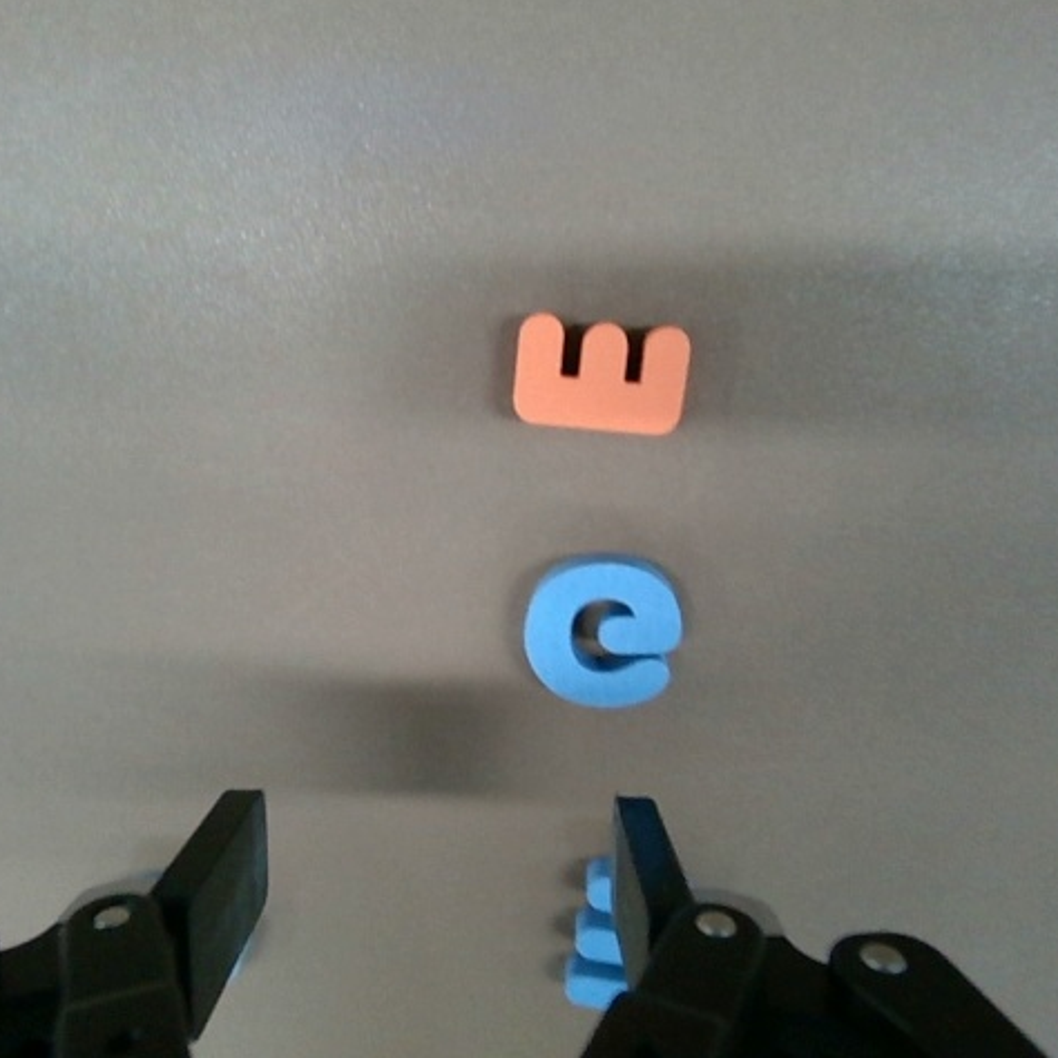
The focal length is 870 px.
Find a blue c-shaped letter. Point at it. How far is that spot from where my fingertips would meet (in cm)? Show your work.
Where the fingertips would meet: pixel (437, 859), depth ≈ 16.4 cm
Blue c-shaped letter: pixel (641, 628), depth ≈ 17.5 cm
Ahead = object depth - fingertip depth = 17.5 - 16.4 = 1.1 cm
Right of the fingertips ≈ 4.1 cm
Down from the fingertips ≈ -4.3 cm
Straight-line distance = √(ahead² + right² + down²) = √(1.1² + 4.1² + (-4.3)²) = 6.0 cm
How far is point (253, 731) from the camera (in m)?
0.19
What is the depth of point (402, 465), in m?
0.18
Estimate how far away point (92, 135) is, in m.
0.16
